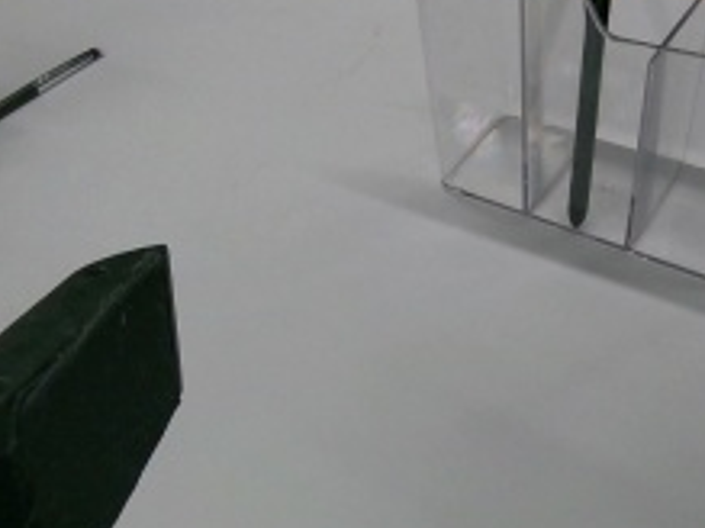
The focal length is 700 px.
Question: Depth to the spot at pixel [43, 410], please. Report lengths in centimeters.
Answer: around 7cm

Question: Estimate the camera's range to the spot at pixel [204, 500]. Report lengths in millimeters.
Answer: around 216mm

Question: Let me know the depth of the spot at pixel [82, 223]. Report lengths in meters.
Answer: around 0.32m

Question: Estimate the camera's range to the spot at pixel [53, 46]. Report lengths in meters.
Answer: around 0.46m

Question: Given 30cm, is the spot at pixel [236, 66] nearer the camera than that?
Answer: no

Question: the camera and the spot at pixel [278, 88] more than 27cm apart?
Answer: yes

